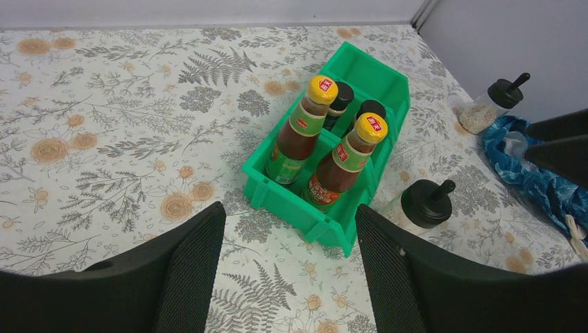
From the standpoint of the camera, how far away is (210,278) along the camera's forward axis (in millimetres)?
122

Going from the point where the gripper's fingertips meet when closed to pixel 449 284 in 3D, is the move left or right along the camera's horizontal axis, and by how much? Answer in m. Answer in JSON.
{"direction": "right", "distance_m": 0.034}

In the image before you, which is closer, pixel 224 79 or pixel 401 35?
pixel 224 79

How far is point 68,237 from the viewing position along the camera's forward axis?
346 mm

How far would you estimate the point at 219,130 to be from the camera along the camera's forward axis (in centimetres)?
48.3

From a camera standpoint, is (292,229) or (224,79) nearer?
(292,229)

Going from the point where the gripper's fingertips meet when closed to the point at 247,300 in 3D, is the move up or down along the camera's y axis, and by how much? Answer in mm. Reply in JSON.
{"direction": "down", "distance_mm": 142}

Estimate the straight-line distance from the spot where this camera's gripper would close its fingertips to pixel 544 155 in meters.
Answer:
0.248

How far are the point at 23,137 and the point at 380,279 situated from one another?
488 mm

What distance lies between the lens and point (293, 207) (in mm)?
390

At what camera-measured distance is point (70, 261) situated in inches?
13.18

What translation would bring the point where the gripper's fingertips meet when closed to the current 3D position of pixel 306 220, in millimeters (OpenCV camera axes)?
(17, 50, 252)

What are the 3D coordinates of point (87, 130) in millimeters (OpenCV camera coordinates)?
(-296, -55, 419)

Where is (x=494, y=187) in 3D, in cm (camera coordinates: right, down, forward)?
(40.2, 3.6, 59.5)

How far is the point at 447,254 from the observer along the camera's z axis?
0.085 meters

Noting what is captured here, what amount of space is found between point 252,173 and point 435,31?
787 mm

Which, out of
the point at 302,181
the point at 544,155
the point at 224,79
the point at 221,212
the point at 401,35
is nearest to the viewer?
the point at 221,212

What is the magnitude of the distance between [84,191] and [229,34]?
0.408m

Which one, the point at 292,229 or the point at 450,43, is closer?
the point at 292,229

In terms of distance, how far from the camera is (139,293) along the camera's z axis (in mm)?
67

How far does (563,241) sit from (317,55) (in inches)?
24.31

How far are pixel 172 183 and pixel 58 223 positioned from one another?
135 mm

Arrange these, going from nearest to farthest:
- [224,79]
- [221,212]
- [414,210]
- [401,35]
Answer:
[221,212]
[414,210]
[224,79]
[401,35]

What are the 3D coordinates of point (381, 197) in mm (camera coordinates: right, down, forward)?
(145, 47, 504)

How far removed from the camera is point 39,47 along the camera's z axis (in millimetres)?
467

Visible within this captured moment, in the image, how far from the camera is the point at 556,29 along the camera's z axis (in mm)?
628

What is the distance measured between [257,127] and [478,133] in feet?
1.644
